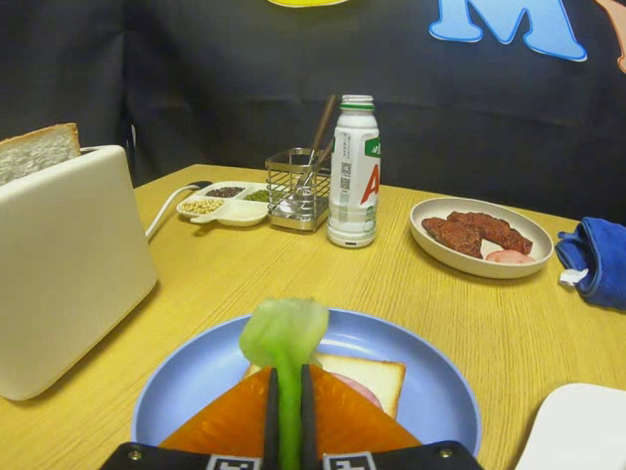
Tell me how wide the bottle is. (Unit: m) Best guess: 0.056 m.
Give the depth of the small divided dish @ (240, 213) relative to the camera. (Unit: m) 0.481 m from the camera.
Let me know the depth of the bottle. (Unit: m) Estimated at 0.335 m.
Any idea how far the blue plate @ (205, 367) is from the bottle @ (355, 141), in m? Just about 0.291 m.
